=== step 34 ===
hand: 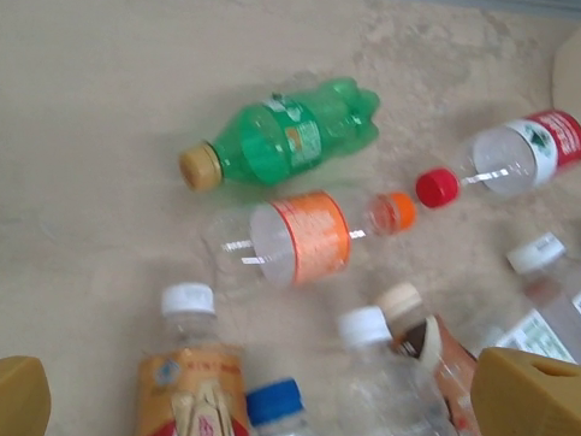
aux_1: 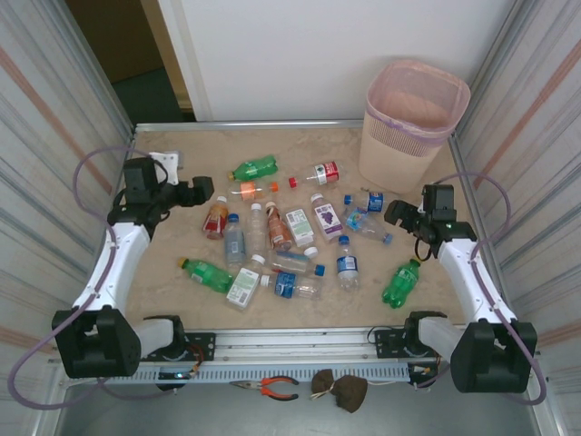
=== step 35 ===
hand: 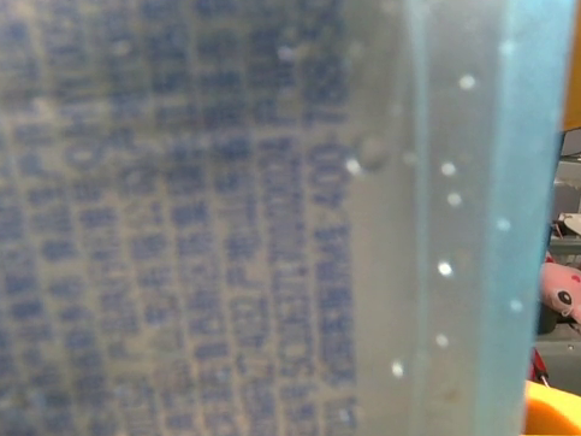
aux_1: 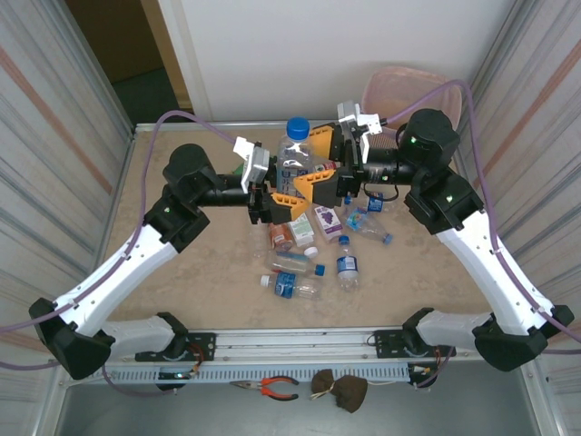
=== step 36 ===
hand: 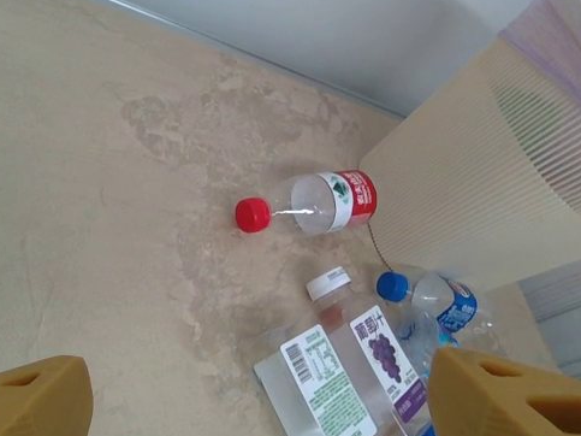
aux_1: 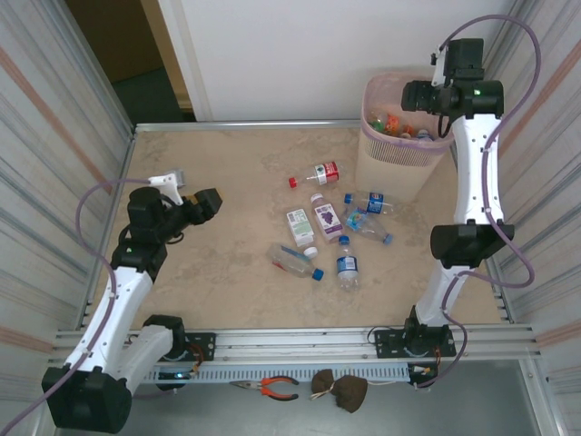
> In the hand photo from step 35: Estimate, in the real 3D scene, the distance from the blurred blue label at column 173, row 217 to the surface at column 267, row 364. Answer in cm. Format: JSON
{"answer_cm": 1.9}
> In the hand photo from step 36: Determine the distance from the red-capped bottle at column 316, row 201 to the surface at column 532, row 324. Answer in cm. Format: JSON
{"answer_cm": 48.0}
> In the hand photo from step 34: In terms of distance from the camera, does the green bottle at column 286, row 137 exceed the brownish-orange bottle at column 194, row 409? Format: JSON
{"answer": true}
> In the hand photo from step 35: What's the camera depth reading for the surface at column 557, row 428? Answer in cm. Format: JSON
{"answer_cm": 6.6}
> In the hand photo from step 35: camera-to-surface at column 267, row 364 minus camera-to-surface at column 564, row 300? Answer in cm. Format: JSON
{"answer_cm": -84.9}
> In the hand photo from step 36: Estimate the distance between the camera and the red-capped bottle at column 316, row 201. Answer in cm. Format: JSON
{"answer_cm": 46.7}
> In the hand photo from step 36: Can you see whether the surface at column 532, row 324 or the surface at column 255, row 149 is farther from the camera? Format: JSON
{"answer": "surface at column 532, row 324"}
